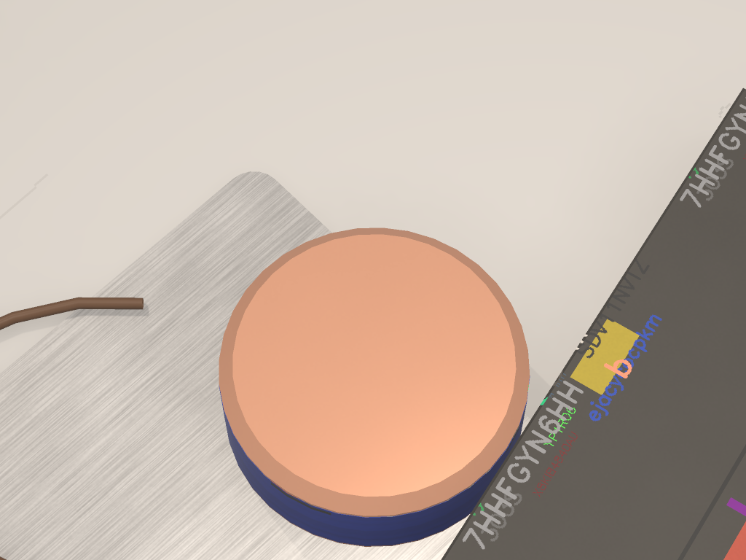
depth from camera for the spot at pixel <544, 469>
560 mm
Looking at this photo, what's the depth of the can seen at <373, 386>?
566 mm
Roughly how far is the spot at pixel <622, 281> from the can seen at <373, 386> in the actual scene?
77 mm
What's the range from the camera to the spot at pixel <487, 370>?
568 mm
